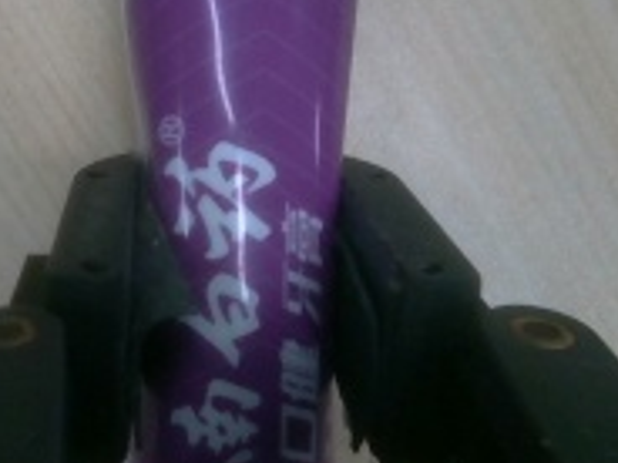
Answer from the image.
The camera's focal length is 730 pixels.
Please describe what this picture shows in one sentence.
A glossy purple tube with white Chinese lettering is positioned between two dark gripper fingers above a pale, wood-grained surface.
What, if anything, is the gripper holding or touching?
The gripper appears to be holding a purple tube with white lettering.
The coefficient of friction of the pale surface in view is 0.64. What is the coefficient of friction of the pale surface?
0.64
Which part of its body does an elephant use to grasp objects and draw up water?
Its trunk
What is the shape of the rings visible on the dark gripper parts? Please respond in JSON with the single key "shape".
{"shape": "round"}
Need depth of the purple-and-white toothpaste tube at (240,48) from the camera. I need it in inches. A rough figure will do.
Somewhere near 3 in.
